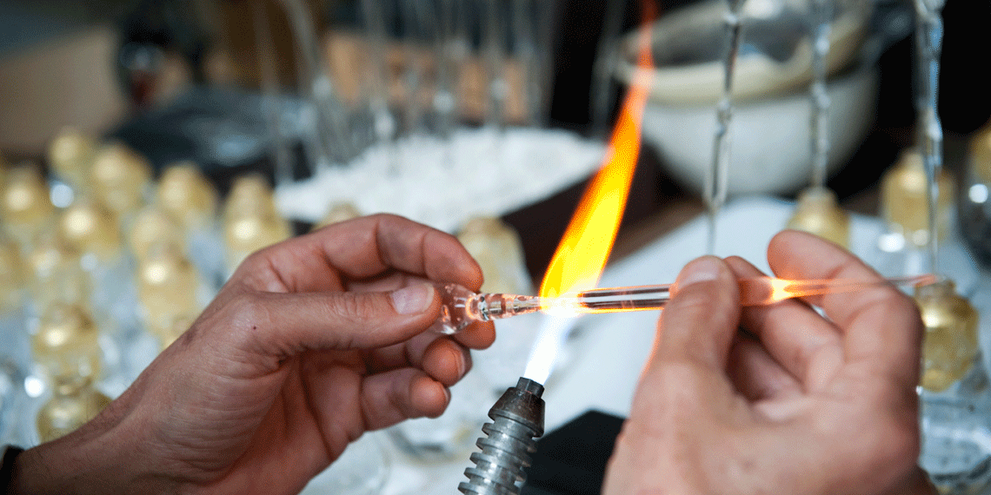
* **est. length of the white bowl at (763, 136):** 21.2cm
* **width of the bottle cap at (947, 334) in scene:** 3.0cm
* **the bottle cap at (947, 334) overall length:** 6.2cm
* **the white bowl at (763, 136) z distance from camera:** 114.1cm
